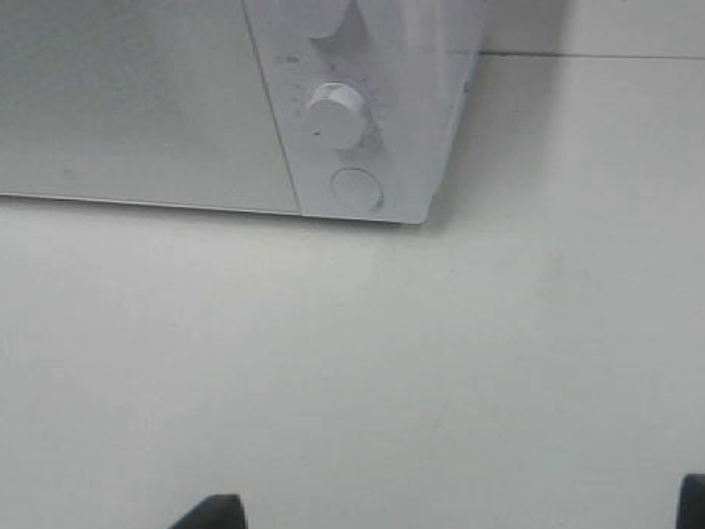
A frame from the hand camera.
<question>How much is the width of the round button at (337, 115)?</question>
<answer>Approx. 3.6 cm</answer>
